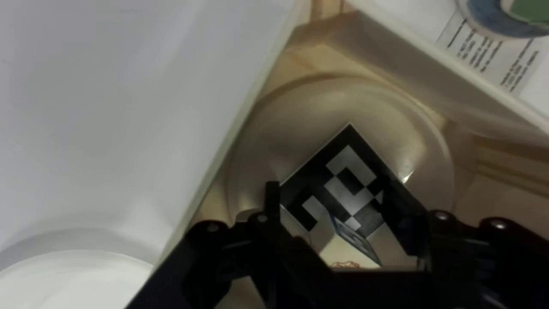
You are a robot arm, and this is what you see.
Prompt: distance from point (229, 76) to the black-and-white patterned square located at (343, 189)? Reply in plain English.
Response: The estimated distance from the black-and-white patterned square located at (343, 189) to point (229, 76) is 8.2cm.

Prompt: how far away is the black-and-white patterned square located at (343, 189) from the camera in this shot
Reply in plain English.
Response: The black-and-white patterned square located at (343, 189) has a depth from the camera of 16.5cm.

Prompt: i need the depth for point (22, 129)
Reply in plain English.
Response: From the lens, point (22, 129) is about 15.4cm away.

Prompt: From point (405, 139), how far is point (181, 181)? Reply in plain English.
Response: The actual distance between point (405, 139) and point (181, 181) is close to 11.8cm.

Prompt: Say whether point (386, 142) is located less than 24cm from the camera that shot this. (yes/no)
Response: Yes.

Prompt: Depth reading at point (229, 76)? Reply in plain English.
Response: Point (229, 76) lies at roughly 15.3cm from the camera.

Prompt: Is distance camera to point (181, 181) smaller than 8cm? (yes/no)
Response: No.

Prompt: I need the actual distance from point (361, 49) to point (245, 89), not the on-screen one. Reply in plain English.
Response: The segment joining point (361, 49) and point (245, 89) has a length of 5.9cm.

